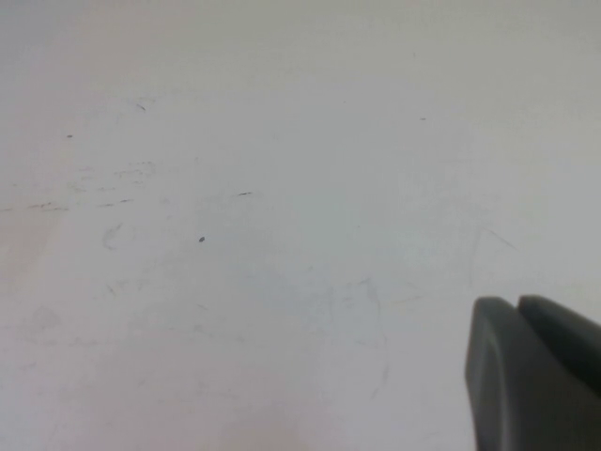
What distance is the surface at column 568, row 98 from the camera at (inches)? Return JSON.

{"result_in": 16.9}

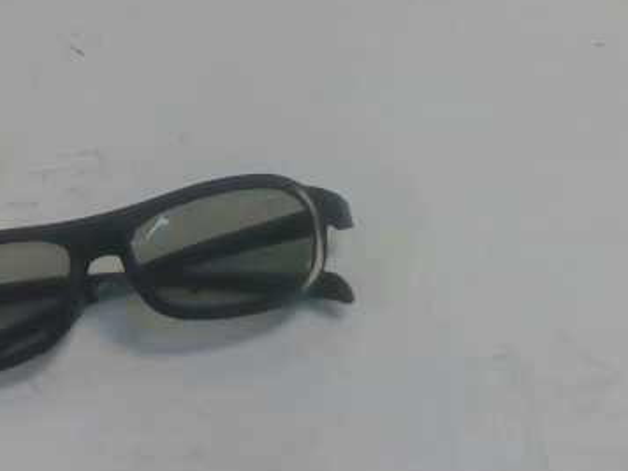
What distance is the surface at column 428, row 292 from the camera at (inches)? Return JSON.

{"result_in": 13.4}

